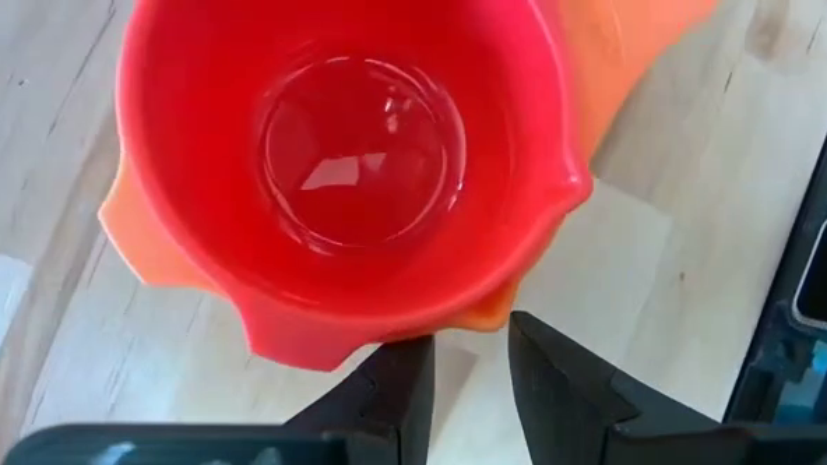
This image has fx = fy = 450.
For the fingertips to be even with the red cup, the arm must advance 2.6cm.
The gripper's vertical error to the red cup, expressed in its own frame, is 3.3cm up.
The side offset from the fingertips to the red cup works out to 3.1cm to the left.
